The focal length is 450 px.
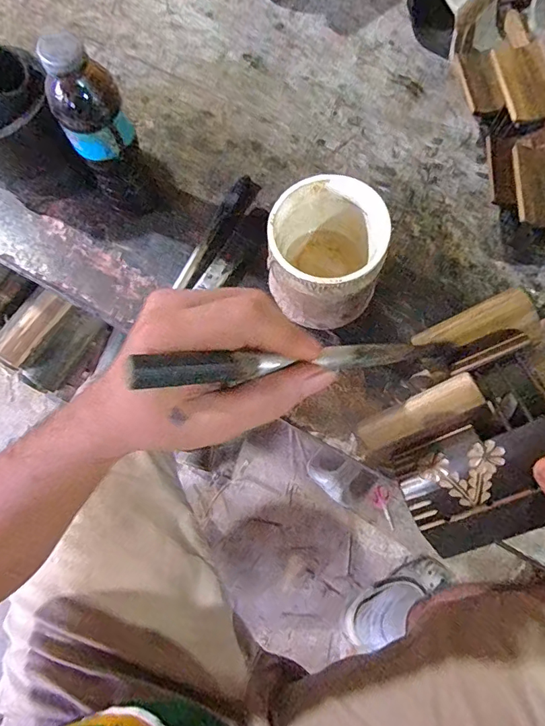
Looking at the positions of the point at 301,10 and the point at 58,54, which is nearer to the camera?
the point at 58,54

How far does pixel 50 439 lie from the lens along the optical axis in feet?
0.84

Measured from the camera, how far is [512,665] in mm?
357

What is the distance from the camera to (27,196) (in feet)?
1.57

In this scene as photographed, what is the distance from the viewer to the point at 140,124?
1.706 feet

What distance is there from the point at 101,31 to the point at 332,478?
68.8cm

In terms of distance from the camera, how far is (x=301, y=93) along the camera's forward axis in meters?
0.52

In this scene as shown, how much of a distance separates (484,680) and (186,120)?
0.62 meters

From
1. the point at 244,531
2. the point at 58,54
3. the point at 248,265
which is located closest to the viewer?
the point at 58,54

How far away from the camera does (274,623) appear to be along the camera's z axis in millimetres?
889

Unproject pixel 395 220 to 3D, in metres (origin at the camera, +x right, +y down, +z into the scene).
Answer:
(0.132, -0.153, 0.483)

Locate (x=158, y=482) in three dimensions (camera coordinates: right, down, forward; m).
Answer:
(-0.135, 0.142, 0.530)

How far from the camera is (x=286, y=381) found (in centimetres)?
22.1

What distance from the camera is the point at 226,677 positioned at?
1.415 feet

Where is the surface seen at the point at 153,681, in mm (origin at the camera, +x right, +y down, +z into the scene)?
(-112, 302, 422)

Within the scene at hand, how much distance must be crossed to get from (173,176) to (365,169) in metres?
0.21

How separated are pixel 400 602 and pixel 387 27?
78.7cm

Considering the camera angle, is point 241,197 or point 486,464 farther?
point 241,197

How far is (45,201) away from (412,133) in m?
0.41

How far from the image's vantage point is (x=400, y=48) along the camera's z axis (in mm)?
535

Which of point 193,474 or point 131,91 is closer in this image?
point 131,91

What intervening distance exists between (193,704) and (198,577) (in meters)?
0.11

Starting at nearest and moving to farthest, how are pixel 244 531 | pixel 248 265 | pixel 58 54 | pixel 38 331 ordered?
pixel 58 54, pixel 248 265, pixel 38 331, pixel 244 531
